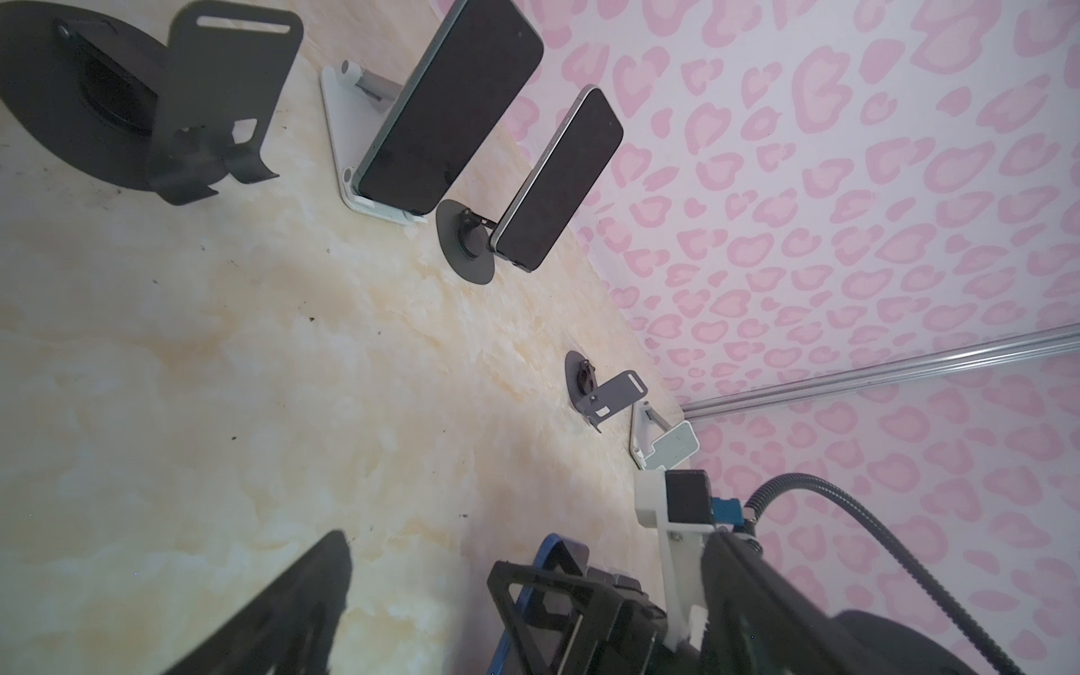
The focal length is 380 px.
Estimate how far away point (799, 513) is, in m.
0.766
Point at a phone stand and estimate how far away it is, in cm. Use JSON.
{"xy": [598, 401], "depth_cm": 47.1}
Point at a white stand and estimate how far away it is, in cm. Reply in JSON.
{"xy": [358, 108], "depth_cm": 29.7}
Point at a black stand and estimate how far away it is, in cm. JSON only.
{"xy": [463, 228], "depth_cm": 37.7}
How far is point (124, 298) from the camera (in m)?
0.164
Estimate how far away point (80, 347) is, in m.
0.150
